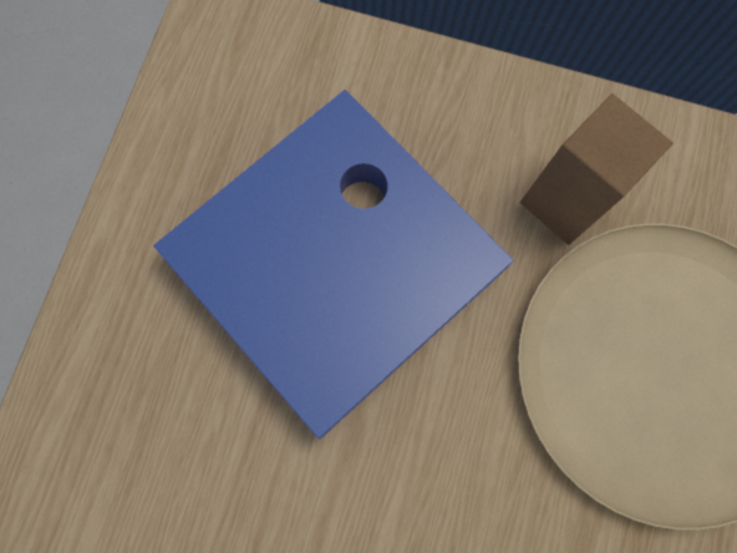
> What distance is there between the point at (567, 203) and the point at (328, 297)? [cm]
15.8
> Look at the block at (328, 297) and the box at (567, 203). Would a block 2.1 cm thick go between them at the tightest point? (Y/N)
Y
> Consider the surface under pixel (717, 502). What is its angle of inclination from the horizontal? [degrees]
24
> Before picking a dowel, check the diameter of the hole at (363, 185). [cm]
3.1
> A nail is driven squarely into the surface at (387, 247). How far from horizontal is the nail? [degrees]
90
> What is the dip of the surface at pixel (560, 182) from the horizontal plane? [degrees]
90
